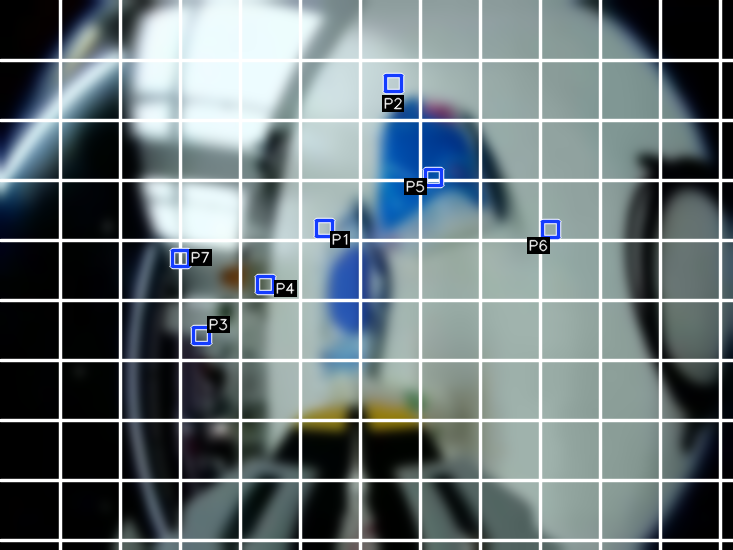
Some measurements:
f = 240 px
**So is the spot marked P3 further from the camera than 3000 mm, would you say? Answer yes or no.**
yes

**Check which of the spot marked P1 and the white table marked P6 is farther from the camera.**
the spot marked P1

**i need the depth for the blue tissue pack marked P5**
about 139 mm

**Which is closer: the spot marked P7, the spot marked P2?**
the spot marked P2

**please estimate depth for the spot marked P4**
about 3258 mm

